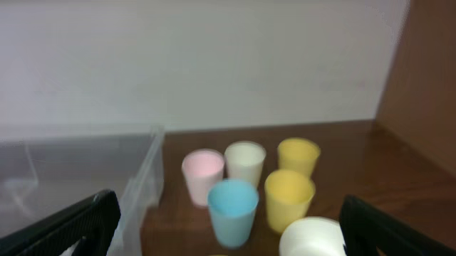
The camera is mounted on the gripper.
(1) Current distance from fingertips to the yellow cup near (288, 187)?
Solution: I estimate 33.8 cm.
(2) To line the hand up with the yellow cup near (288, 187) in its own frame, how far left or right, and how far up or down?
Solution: Shift 10.9 cm to the right and 19.4 cm down.
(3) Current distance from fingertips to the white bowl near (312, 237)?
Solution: I estimate 33.1 cm.
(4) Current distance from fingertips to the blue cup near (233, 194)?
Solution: I estimate 30.9 cm.
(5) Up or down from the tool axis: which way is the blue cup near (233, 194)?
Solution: In the gripper frame, the vertical direction toward the blue cup near (233, 194) is down.
